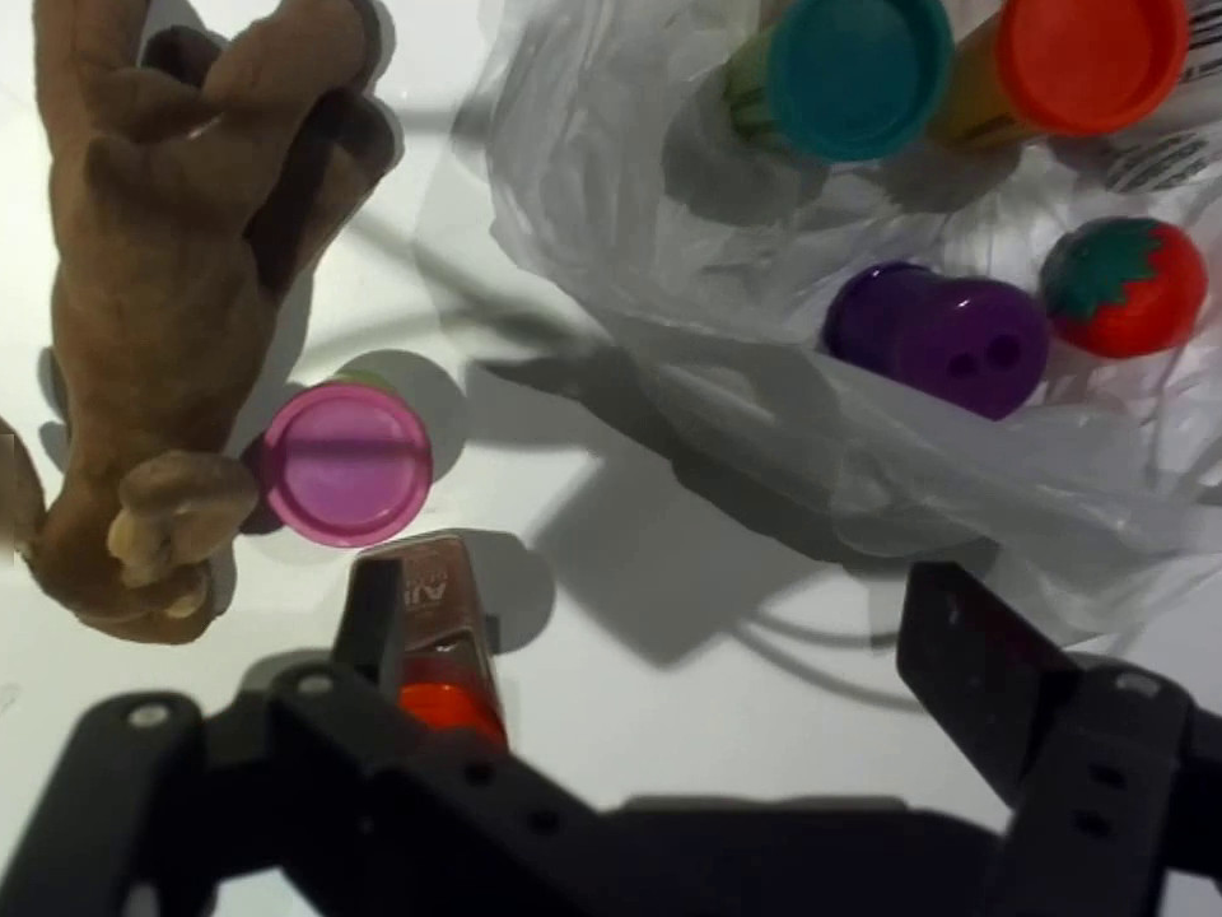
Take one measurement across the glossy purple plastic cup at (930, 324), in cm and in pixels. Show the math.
Physical span ≈ 6.8 cm
Edges: (842, 289), (1043, 369)
Span in the image = sqrt((1043 - 842)^2 + (369 - 289)^2) = 216 px
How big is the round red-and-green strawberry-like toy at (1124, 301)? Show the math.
Physical span ≈ 4.6 cm
Edges: (1124, 218), (1124, 357)
Span in the image = 357 - 218 = 139 px
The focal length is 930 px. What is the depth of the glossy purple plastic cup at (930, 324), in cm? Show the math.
Depth = focal length * physical span / span in the image = 930 * 6.8 / 216 = 29.3 cm
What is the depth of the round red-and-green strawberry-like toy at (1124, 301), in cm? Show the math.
Depth = focal length * physical span / span in the image = 930 * 4.6 / 139 = 30.8 cm
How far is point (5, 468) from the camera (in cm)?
25.7
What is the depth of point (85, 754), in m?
0.10
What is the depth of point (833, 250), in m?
0.32
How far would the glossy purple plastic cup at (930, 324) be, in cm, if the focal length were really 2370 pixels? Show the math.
Depth = focal length * physical span / span in the image = 2370 * 6.8 / 216 = 74.6 cm
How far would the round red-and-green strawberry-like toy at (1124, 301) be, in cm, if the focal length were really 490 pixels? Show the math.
Depth = focal length * physical span / span in the image = 490 * 4.6 / 139 = 16.2 cm
